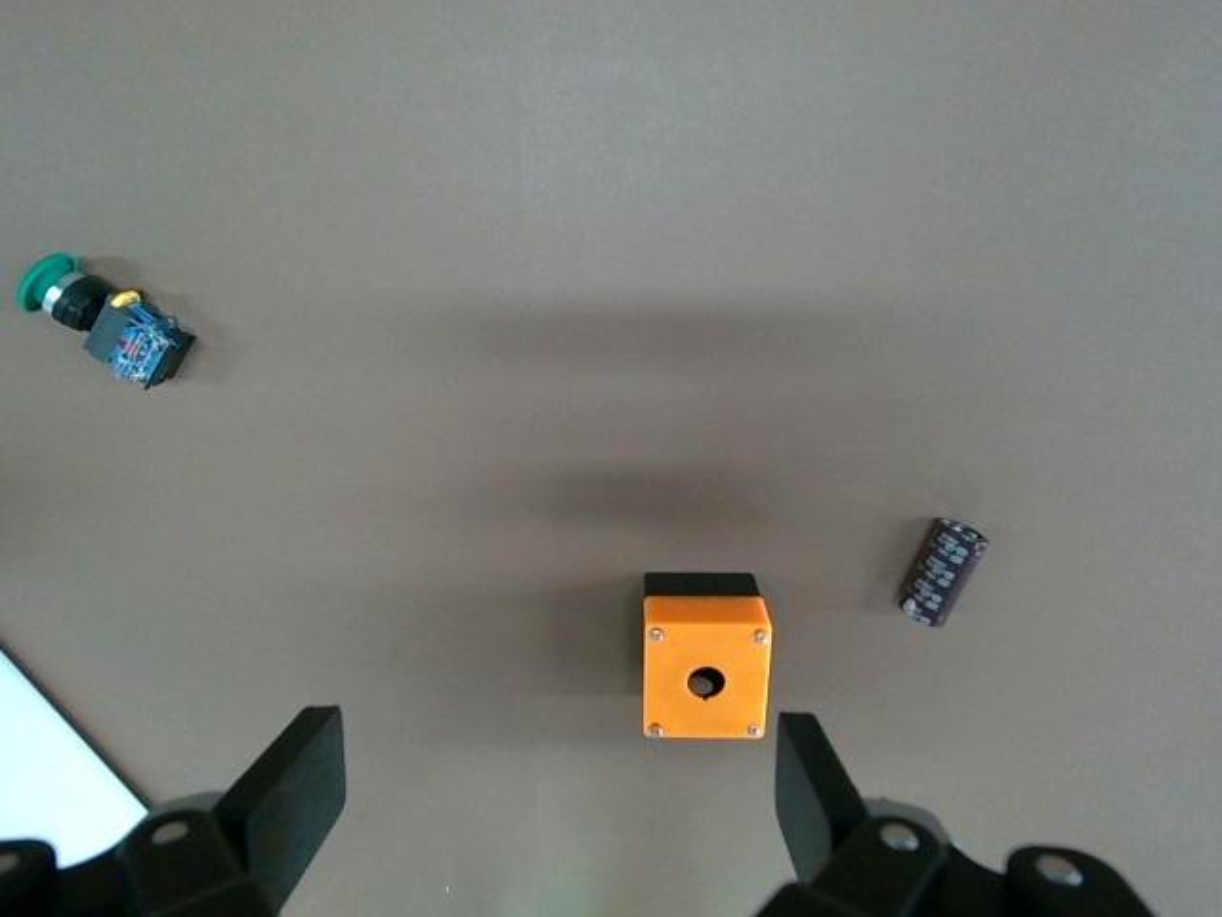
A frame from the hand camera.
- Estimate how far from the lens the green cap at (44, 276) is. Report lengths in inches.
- About 15.5 inches.
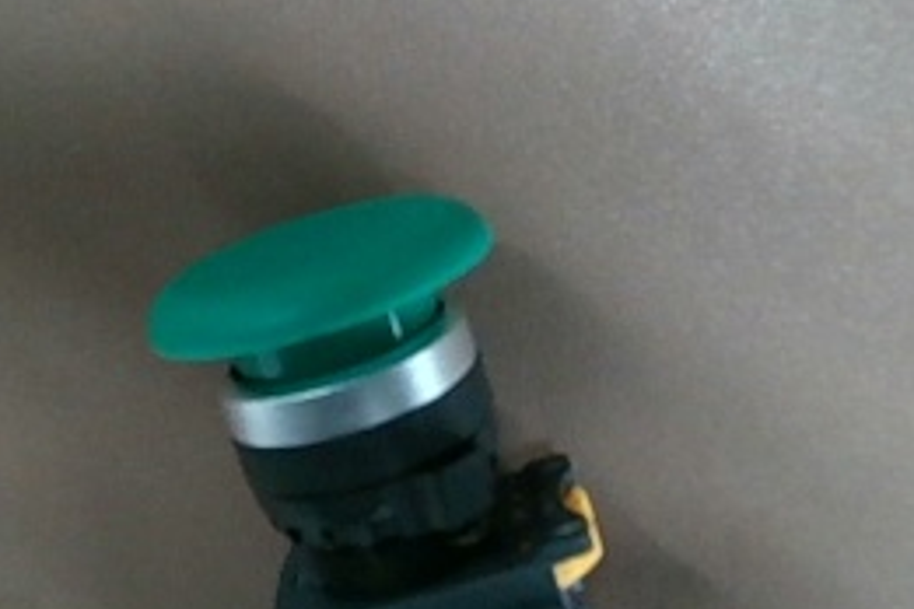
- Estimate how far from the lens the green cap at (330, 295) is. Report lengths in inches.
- About 5.4 inches.
